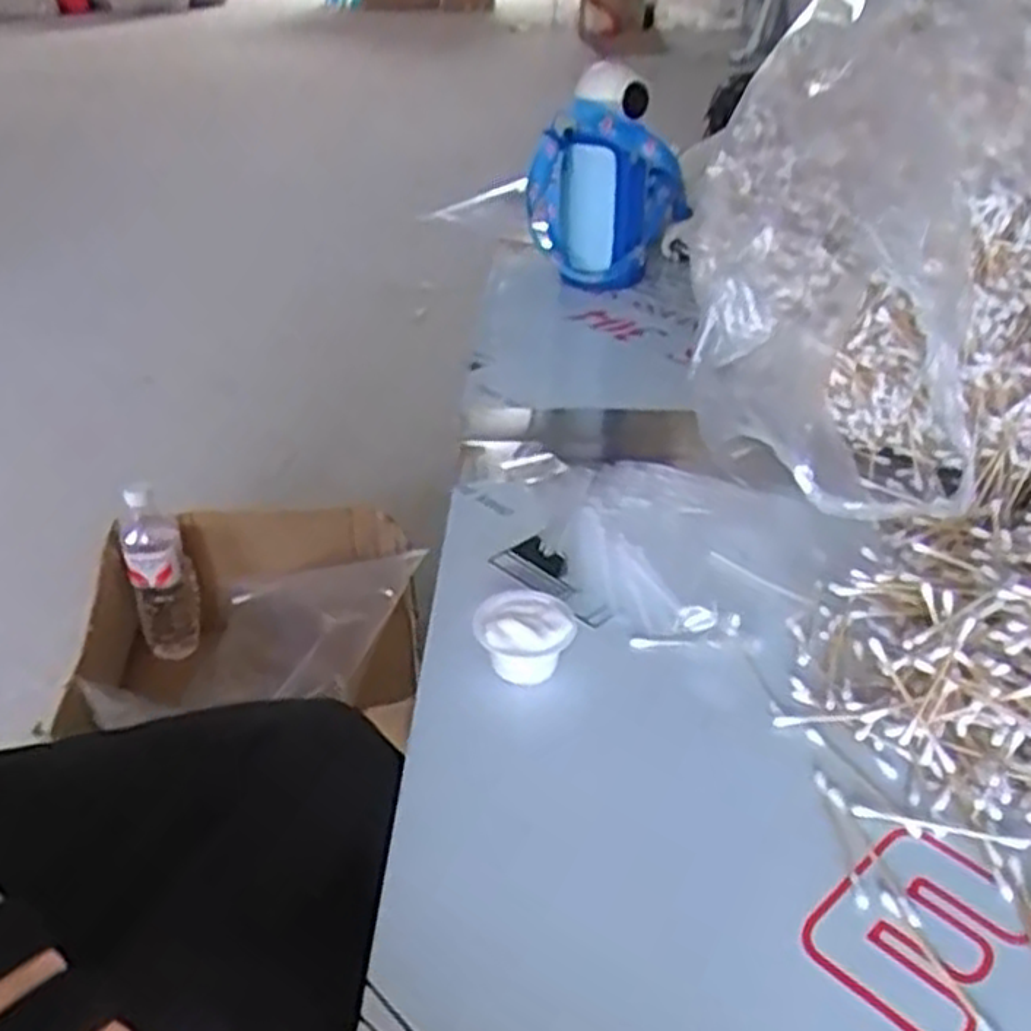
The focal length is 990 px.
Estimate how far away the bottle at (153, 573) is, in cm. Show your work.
Opposite edges: (138, 484), (184, 659)
Physical size ≈ 22.0 cm
Size in the image = √((184 − 138)² + (659 − 484)²) = 181 px
Distance from the camera = focal length × physical size / size in the image = 990 × 22.0 / 181 = 120.3 cm
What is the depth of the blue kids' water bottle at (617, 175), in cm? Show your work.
Opposite edges: (607, 60), (607, 289)
Physical size ≈ 23.7 cm
Size in the image = 289 − 60 = 229 px
Distance from the camera = focal length × physical size / size in the image = 990 × 23.7 / 229 = 102.5 cm
